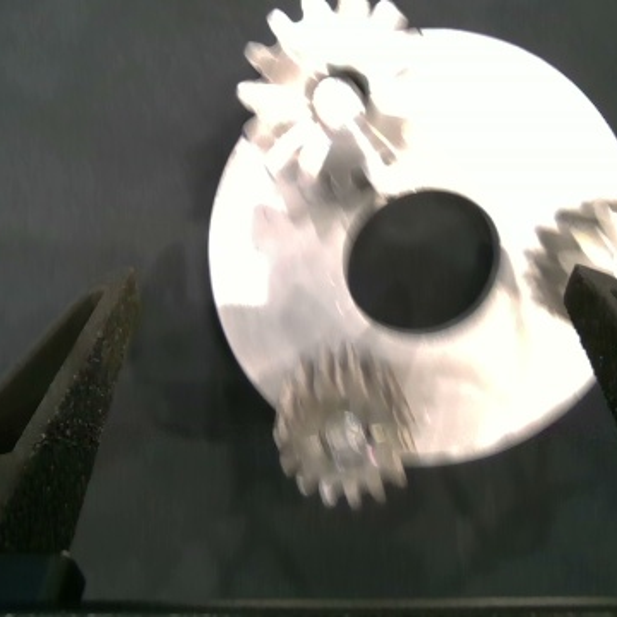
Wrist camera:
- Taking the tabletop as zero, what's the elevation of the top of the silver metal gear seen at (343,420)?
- 0.034 metres
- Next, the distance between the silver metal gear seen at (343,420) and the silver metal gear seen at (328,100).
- 0.094 metres
